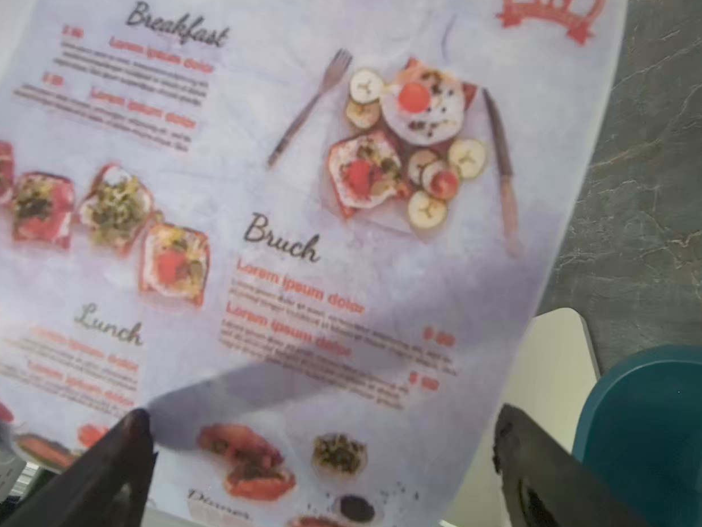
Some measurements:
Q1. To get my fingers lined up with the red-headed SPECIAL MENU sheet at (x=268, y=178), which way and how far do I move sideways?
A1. 0.5 in to the left.

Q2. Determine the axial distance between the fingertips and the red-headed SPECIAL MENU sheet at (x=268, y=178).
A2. About 0.8 in.

